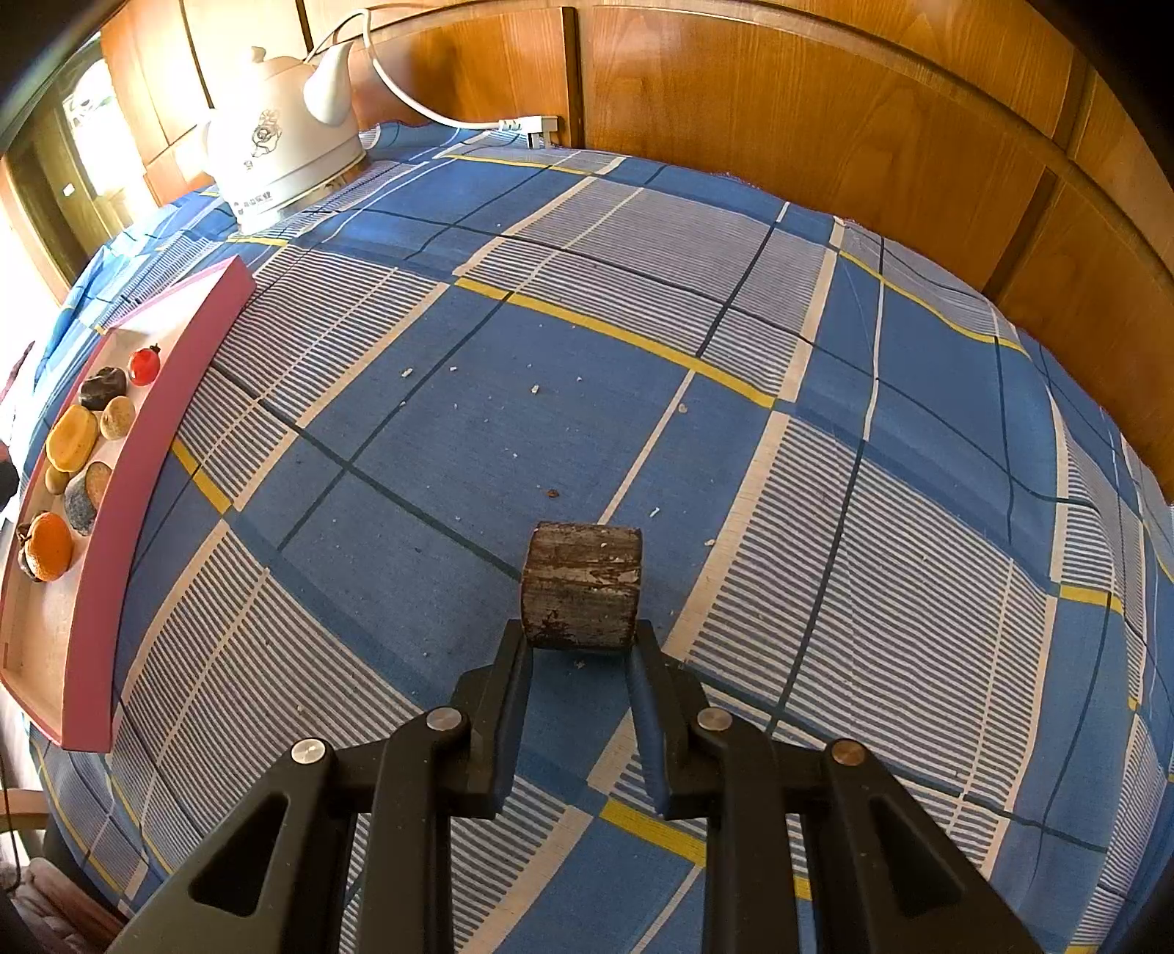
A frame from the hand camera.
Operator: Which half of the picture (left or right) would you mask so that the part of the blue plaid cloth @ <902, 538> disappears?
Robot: right
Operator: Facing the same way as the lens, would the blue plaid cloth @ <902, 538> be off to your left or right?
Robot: right
